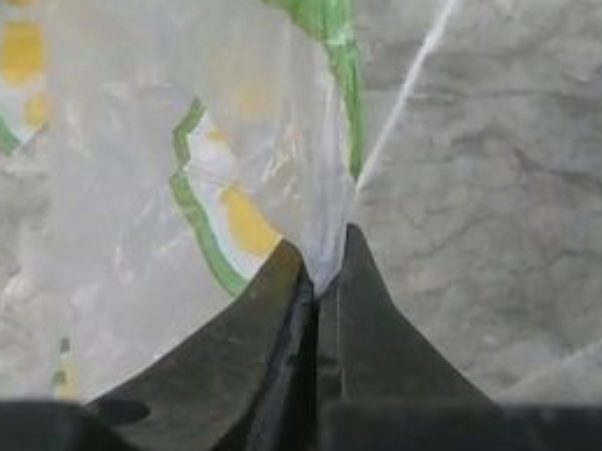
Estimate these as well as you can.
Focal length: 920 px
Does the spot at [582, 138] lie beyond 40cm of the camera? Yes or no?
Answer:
No
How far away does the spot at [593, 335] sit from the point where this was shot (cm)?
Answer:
Somewhere near 22.7cm.
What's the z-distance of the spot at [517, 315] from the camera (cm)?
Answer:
Around 23.2cm.
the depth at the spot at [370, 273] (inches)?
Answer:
Close to 4.8in.
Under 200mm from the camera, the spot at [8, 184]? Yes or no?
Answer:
No
